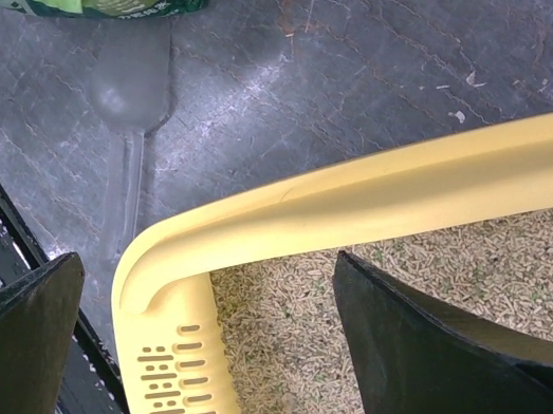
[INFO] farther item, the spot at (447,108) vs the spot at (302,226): the spot at (447,108)
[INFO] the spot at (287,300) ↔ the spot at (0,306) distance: 27.5 centimeters
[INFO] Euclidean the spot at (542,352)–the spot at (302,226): 15.1 centimeters
